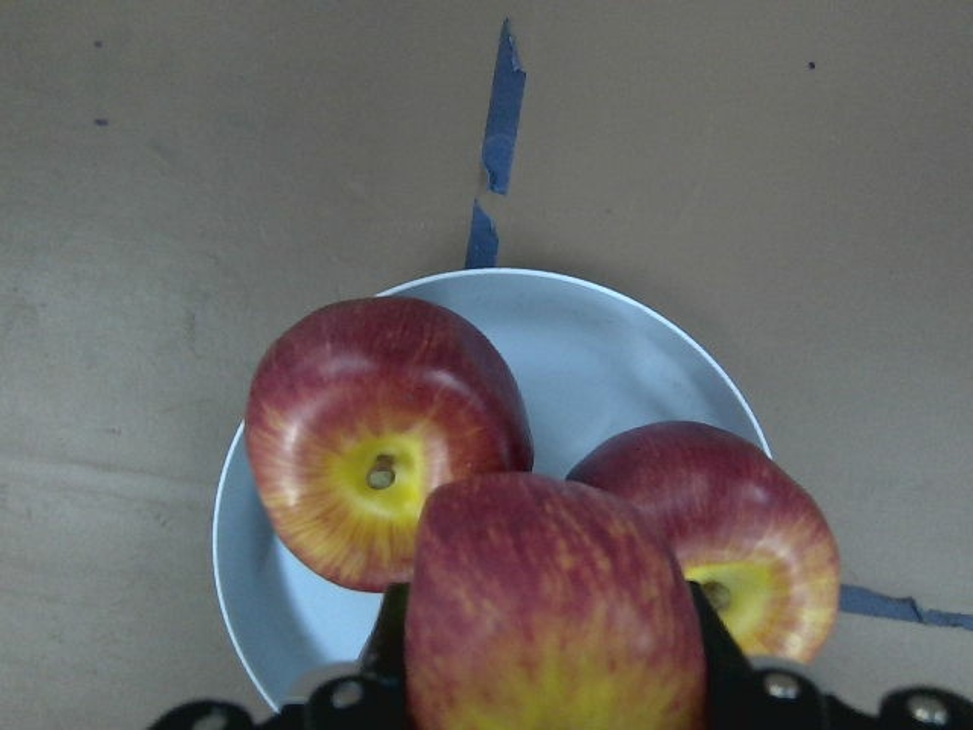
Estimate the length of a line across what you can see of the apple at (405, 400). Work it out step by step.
Physical size ≈ 7.0 cm
Edge pixels: (272, 522), (481, 331)
Size in pixels = √((481 − 272)² + (522 − 331)²) = 283 px
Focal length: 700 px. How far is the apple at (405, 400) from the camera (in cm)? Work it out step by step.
Depth = focal length × physical size / size in pixels = 700 × 7.0 / 283 = 17.3 cm
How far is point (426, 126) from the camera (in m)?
0.223
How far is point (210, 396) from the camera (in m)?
0.235
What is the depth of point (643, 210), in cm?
22.7
